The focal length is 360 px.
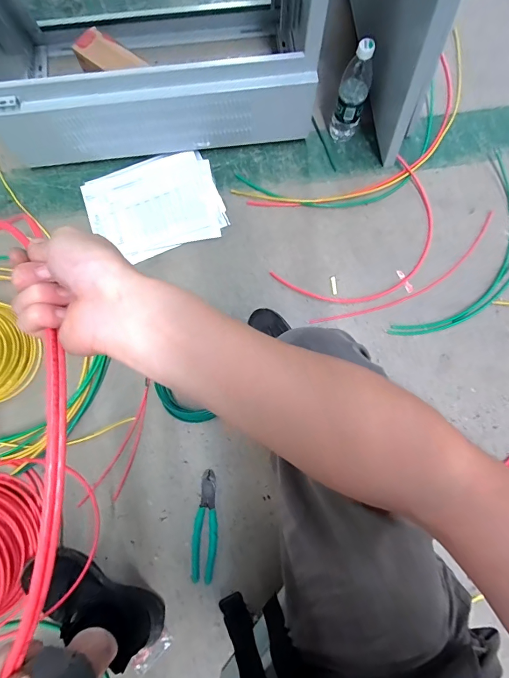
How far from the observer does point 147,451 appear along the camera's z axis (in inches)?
30.17

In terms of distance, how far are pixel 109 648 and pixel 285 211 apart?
90.0 centimetres

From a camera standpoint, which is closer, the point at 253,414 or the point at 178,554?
the point at 253,414

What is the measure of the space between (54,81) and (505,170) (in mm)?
1020

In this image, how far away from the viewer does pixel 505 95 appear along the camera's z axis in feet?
3.341

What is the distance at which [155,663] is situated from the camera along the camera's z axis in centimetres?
67.0

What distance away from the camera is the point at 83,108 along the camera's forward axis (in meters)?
0.779

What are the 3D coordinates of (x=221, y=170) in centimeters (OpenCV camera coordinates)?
(-8.3, -41.8, 90.9)

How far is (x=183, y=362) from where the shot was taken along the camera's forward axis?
22.5 centimetres

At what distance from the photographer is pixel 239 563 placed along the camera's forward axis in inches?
28.60

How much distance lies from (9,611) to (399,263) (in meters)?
1.047

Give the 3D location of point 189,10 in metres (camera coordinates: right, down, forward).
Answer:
(-0.169, -0.858, 0.961)

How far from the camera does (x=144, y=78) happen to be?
77.7 cm

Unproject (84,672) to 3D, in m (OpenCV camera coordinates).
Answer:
(-0.237, 0.464, 0.504)

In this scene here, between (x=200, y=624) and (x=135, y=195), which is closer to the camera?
(x=200, y=624)

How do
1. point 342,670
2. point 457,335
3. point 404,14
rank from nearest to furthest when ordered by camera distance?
point 342,670 → point 404,14 → point 457,335

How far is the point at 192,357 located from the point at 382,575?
0.855ft

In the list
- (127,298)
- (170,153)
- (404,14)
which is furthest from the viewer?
(170,153)

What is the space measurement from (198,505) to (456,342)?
25.81 inches

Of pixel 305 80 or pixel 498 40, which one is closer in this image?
pixel 305 80

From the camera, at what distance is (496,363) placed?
0.801m

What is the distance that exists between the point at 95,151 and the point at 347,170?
1.985ft

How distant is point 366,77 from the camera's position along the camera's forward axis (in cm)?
78.4
